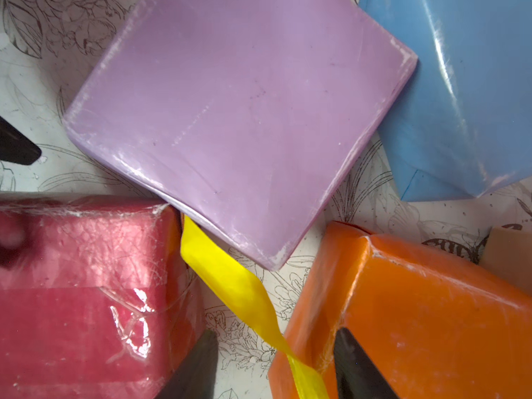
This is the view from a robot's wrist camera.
To grasp the yellow ribbon near (x=235, y=284), the jaws have to slide left.
